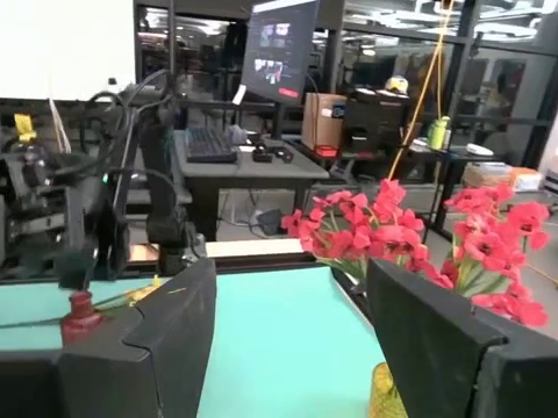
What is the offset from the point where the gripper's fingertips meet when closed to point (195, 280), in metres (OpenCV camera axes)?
(-0.025, -0.002, -0.024)

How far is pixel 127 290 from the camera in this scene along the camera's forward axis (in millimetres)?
733

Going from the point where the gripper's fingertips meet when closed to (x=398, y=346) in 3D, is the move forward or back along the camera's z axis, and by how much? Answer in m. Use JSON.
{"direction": "back", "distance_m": 0.021}

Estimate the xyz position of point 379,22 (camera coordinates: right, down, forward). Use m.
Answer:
(0.957, -1.783, 3.629)

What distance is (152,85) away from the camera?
1.828 ft

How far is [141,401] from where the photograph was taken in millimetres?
53

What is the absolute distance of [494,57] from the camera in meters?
4.459

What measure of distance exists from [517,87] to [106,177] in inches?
216.90

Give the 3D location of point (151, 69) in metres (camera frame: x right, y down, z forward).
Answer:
(-1.149, -1.263, 3.347)

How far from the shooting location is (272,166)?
123.2 cm

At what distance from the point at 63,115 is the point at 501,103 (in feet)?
15.874

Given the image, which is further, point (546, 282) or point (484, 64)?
point (484, 64)

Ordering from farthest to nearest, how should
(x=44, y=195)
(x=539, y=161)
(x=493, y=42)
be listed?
(x=539, y=161), (x=493, y=42), (x=44, y=195)

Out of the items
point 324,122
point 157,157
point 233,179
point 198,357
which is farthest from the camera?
point 324,122

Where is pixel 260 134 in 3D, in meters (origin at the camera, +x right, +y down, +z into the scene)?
(-0.073, -0.300, 1.509)

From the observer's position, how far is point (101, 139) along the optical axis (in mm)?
478

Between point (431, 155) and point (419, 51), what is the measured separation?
1.528 m

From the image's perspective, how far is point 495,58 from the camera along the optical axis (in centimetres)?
446.7

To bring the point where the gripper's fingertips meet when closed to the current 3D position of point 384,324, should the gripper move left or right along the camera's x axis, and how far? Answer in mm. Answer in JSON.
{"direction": "right", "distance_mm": 20}

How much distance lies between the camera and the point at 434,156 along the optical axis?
288.2 centimetres

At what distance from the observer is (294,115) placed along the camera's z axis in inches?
108.34

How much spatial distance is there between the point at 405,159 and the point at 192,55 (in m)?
2.122

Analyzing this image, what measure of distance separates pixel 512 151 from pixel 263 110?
11.812 ft

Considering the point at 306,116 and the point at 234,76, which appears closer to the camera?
the point at 306,116

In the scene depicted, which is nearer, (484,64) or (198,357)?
(198,357)

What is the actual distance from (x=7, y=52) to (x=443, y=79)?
3.875m

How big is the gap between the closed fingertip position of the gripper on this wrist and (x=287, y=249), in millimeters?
869
